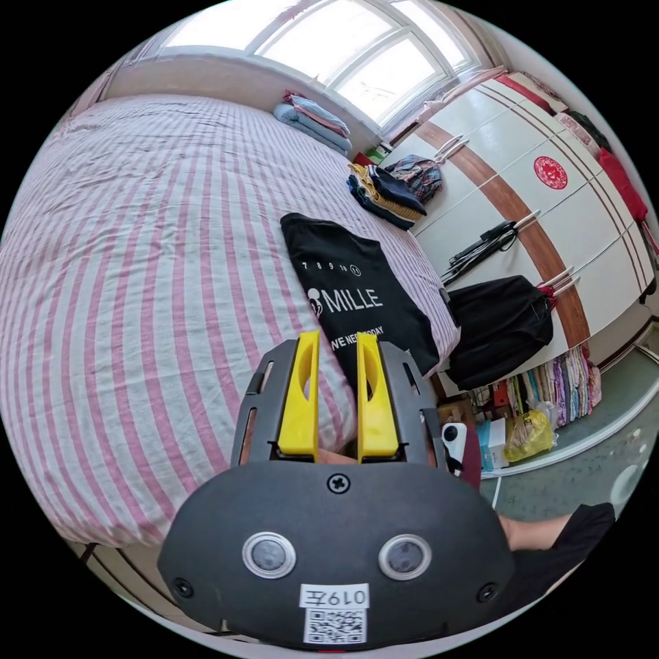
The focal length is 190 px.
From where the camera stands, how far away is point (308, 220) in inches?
13.70

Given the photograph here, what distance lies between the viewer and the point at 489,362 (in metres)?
1.14

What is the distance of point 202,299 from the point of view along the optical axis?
19.9 centimetres

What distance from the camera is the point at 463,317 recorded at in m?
1.26

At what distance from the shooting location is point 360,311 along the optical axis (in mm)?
344

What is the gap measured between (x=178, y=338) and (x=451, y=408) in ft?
6.06

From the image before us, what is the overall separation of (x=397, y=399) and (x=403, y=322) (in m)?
0.36

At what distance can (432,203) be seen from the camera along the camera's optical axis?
1.38 m

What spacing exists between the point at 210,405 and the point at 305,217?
36.3 cm

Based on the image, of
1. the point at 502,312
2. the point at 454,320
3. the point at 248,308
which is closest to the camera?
the point at 248,308

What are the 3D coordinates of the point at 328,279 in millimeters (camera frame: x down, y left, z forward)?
(-94, 7, 333)

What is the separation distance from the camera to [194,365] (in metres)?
0.17

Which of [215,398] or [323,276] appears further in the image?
[323,276]

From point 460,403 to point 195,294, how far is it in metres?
1.94

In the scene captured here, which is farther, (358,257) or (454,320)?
(454,320)

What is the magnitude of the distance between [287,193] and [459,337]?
0.95 m

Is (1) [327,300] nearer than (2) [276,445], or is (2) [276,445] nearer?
(2) [276,445]

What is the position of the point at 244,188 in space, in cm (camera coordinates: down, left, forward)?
(-31.3, 19.1, 32.3)

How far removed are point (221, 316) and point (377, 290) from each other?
0.33 meters

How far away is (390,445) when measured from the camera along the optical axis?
0.202 feet

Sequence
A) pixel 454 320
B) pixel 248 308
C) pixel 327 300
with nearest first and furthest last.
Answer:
1. pixel 248 308
2. pixel 327 300
3. pixel 454 320

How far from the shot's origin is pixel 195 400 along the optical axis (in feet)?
0.50

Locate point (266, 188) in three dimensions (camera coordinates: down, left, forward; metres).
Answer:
(-0.346, 0.159, 0.371)
